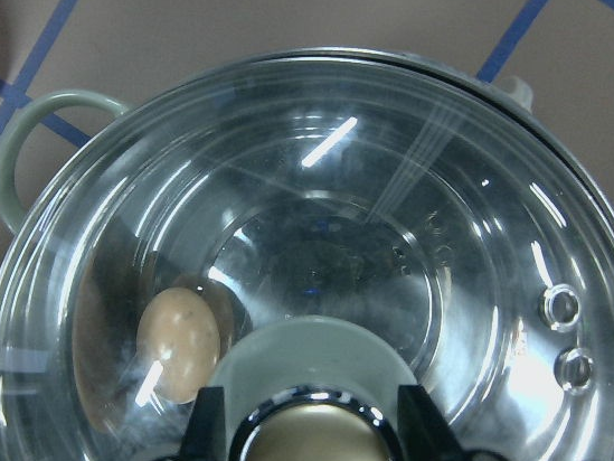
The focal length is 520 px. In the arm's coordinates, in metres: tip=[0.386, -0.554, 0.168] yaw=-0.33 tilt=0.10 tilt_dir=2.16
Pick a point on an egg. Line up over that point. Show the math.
Egg: pixel (177, 331)
Going straight down, the gripper lands at: (310, 413)
Offset right in the picture ≈ -0.065 m
Offset up in the picture ≈ 0.003 m
Picture right, in the arm's axes = (cos(yaw), sin(yaw)) = (cos(-0.33), sin(-0.33)) = (0.946, -0.324)
Picture up, in the arm's axes = (-sin(yaw), cos(yaw)) = (0.324, 0.946)
Move = offset right × picture right + offset up × picture up = -0.065 × (0.946, -0.324) + 0.003 × (0.324, 0.946) = (-0.061, 0.024) m
Target = tip + move = (0.386, -0.554) + (-0.061, 0.024) = (0.325, -0.530) m
Length of the move = √((-0.061)² + 0.024²) = 0.066 m
Lined up before the move (within 0.02 m)? 0.066 ≥ 0.02, so no
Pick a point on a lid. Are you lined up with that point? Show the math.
Lid: pixel (369, 189)
Going straight down, the gripper lands at: (310, 413)
Offset right in the picture ≈ 0.030 m
Offset up in the picture ≈ 0.072 m
Picture right, in the arm's axes = (cos(yaw), sin(yaw)) = (cos(-0.33), sin(-0.33)) = (0.946, -0.324)
Picture up, in the arm's axes = (-sin(yaw), cos(yaw)) = (0.324, 0.946)
Move = offset right × picture right + offset up × picture up = 0.030 × (0.946, -0.324) + 0.072 × (0.324, 0.946) = (0.052, 0.058) m
Target = tip + move = (0.386, -0.554) + (0.052, 0.058) = (0.438, -0.496) m
Length of the move = √(0.052² + 0.058²) = 0.078 m
Lined up (within 0.02 m)? 0.078 ≥ 0.02, so no
